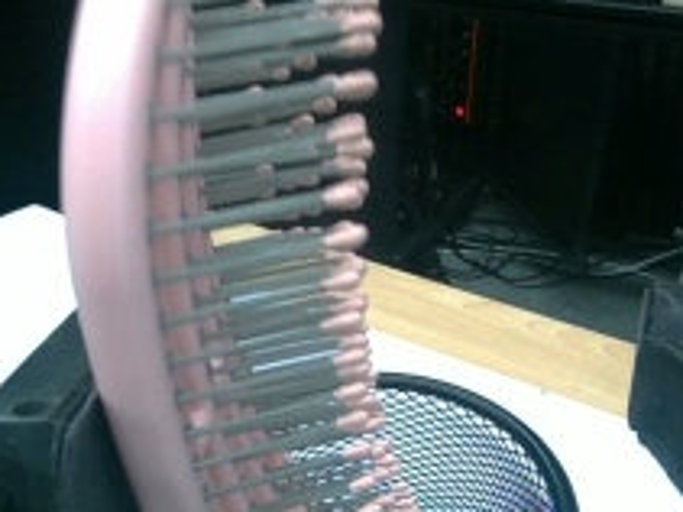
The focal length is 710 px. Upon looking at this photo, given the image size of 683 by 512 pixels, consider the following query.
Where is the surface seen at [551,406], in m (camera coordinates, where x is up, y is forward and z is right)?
(-0.074, 0.341, 0.103)

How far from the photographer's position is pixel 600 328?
1605mm

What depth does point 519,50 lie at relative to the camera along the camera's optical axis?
69.53 inches

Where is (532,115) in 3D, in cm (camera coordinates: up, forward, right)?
(34.9, 175.9, 47.5)

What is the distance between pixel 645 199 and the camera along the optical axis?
183.9 cm

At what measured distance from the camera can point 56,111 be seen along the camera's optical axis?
1.306 meters

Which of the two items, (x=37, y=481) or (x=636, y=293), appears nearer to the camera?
(x=37, y=481)

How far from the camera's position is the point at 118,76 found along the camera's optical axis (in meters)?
0.062

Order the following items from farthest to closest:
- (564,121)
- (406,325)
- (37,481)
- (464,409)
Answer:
(564,121), (406,325), (464,409), (37,481)

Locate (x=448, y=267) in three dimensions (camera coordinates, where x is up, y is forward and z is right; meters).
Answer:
(-0.031, 1.855, 0.282)

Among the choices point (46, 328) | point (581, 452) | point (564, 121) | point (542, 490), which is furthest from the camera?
point (564, 121)

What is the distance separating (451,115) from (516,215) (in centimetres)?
32.8

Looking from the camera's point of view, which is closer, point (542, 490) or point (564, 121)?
point (542, 490)

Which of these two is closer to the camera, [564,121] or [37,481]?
[37,481]

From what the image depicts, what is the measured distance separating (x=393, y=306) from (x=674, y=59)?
4.924 ft

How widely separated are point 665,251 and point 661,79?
1.522ft

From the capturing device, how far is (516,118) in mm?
1833

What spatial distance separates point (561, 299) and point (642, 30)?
918 millimetres

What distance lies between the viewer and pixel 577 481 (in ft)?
0.980

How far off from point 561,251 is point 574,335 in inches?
55.72

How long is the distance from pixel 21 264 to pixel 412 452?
1.113ft

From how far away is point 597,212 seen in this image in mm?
1642

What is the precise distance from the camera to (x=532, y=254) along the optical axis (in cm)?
188.7
